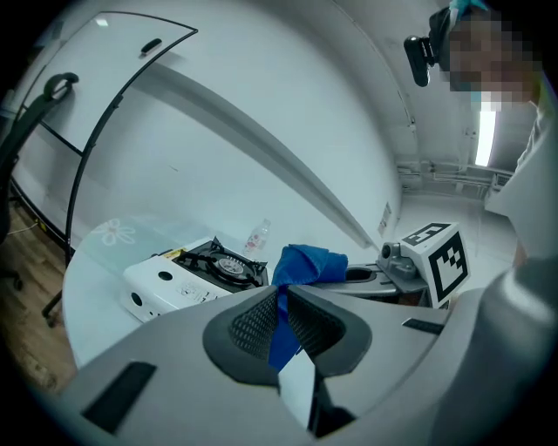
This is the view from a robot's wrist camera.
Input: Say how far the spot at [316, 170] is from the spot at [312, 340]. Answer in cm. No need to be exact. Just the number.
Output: 105
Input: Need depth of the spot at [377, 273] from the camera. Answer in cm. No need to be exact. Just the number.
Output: 13
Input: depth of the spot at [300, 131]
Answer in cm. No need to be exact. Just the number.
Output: 83
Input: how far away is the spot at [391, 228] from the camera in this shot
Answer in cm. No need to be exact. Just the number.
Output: 216
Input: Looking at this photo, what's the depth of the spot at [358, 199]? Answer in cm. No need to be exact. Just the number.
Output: 135
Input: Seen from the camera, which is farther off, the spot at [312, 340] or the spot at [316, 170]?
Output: spot at [316, 170]
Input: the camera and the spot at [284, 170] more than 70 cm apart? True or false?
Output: true
